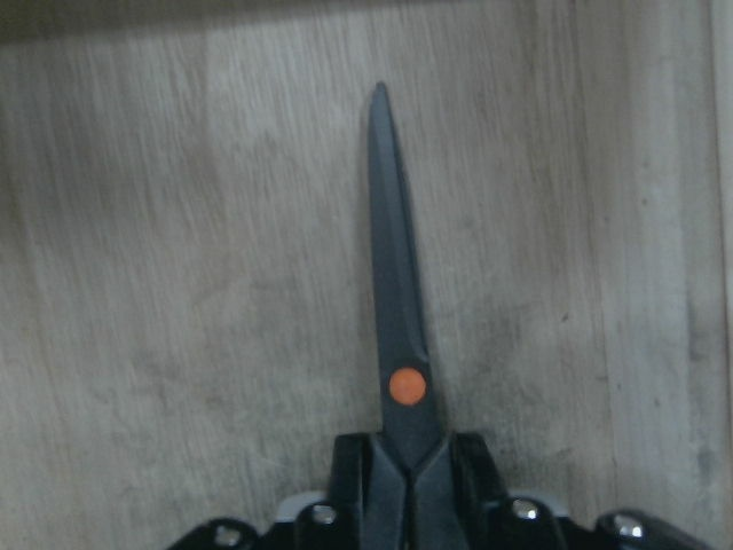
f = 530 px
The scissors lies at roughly 0.14 meters from the camera.
